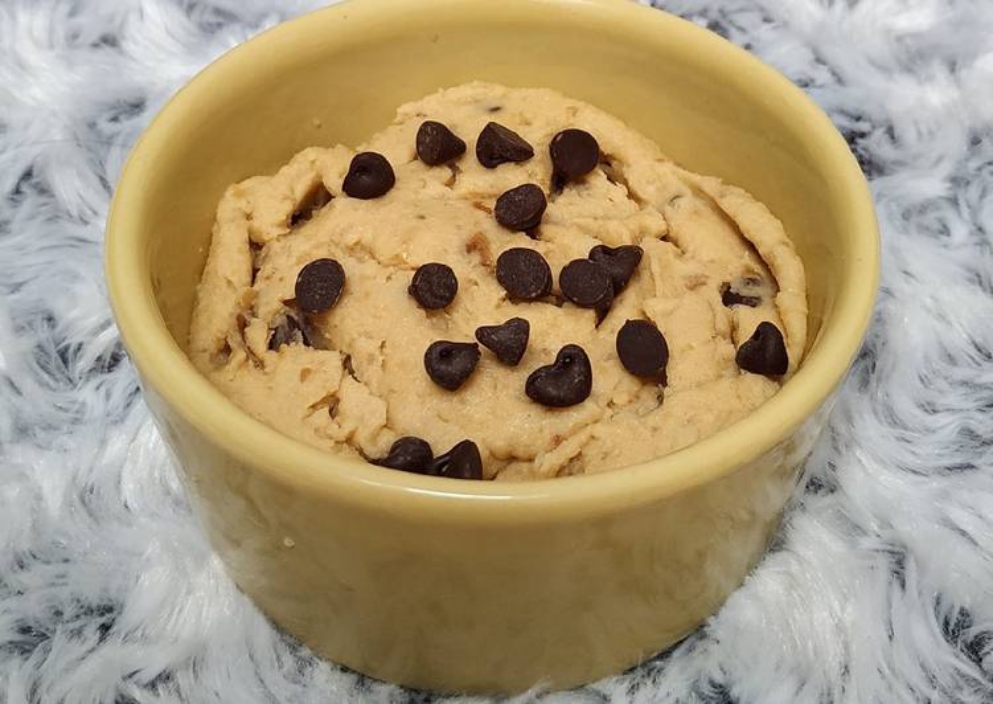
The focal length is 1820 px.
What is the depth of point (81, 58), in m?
0.369
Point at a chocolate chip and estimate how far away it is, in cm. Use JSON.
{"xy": [562, 379], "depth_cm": 26.3}
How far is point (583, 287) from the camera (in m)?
0.277
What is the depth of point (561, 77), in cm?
31.6
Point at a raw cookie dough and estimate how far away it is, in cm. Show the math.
Pixel: (464, 236)
Endpoints: (200, 294), (803, 294)
Size in pixels = 803 − 200 = 603 px
Physical size ≈ 9.3 cm
Depth = focal length × physical size / size in pixels = 1820 × 9.3 / 603 = 28.1 cm
